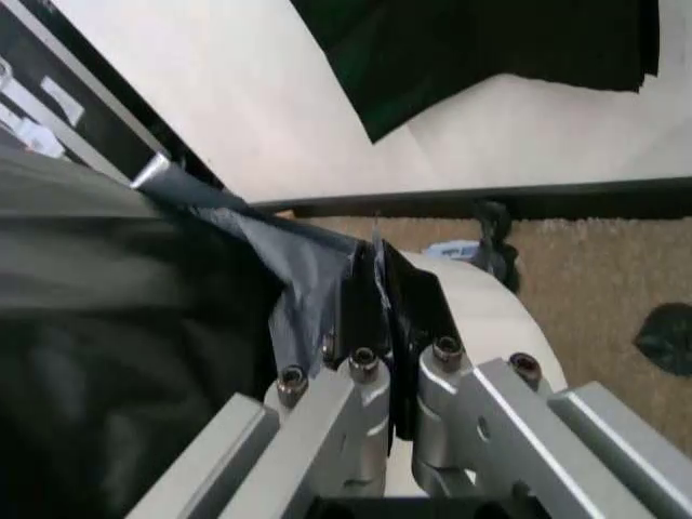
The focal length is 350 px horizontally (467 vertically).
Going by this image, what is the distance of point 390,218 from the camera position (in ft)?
2.319

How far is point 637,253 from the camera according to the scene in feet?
1.414

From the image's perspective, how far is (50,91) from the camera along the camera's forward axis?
106.8 cm

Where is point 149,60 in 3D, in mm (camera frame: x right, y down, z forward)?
(-382, -300, 694)

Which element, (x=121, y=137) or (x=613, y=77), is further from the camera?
(x=121, y=137)

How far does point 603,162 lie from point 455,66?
204 millimetres

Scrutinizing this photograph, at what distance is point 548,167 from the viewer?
18.08 inches

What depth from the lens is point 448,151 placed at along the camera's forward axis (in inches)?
20.45

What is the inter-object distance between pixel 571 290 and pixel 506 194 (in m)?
0.132

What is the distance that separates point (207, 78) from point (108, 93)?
75.0 cm

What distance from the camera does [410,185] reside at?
2.027ft

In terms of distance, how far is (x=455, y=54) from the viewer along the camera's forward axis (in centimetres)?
37.6

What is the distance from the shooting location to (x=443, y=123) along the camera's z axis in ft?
1.591

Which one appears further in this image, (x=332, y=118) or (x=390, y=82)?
(x=332, y=118)

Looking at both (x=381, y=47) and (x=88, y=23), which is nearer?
(x=381, y=47)

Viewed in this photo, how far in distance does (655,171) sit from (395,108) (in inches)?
11.86

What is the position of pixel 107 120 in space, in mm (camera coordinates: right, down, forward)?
(-784, -353, 1167)
